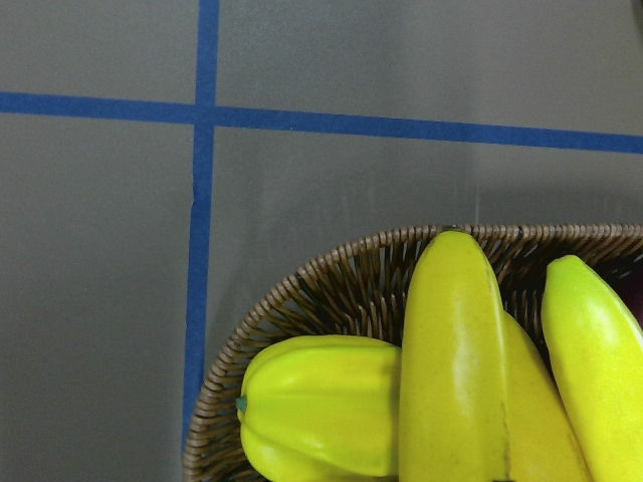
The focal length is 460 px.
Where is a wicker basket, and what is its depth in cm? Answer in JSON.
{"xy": [349, 291], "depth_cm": 22.4}
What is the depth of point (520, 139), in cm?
25.3
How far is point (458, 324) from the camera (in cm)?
16.1
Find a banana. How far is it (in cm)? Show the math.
Pixel: (454, 427)
Edge pixels: (402, 356), (505, 356)
Span in pixels = 505 - 402 = 103 px
True span ≈ 3.6 cm
Distance = focal length · true span / span in pixels = 460 · 3.6 / 103 = 16.1 cm
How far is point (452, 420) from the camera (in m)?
0.152
